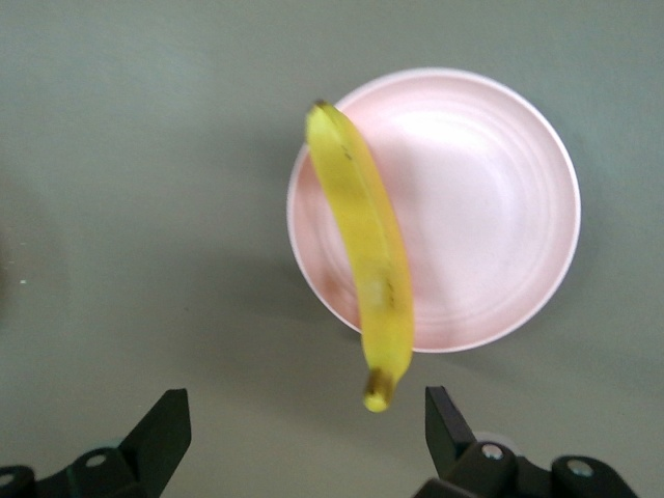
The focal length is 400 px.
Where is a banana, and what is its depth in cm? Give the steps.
Location: (339, 155)
Endpoints: (337, 109), (397, 382)
Span in pixels = sqrt((397 - 337)^2 + (382 - 109)^2) = 280 px
Real span: about 18.4 cm
Distance from the camera = focal length * real span / span in pixels = 400 * 18.4 / 280 = 26.3 cm
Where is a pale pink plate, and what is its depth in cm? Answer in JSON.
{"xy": [475, 168], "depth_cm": 27.9}
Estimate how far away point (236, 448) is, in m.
0.415
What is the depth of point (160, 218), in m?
0.375
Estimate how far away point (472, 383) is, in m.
0.322
